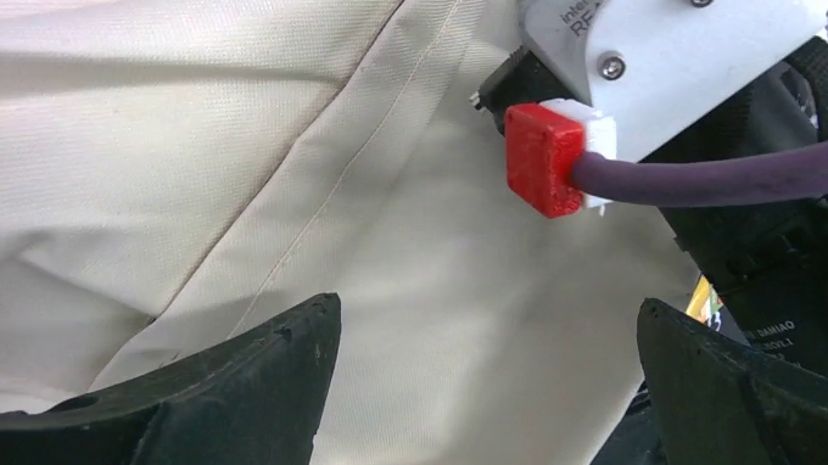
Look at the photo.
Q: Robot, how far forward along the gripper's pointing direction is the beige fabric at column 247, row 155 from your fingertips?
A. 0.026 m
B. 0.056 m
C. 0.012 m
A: A
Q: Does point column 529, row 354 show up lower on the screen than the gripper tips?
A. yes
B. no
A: A
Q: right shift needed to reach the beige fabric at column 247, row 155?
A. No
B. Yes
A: A
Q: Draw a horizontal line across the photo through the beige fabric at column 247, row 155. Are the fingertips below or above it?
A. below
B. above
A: A
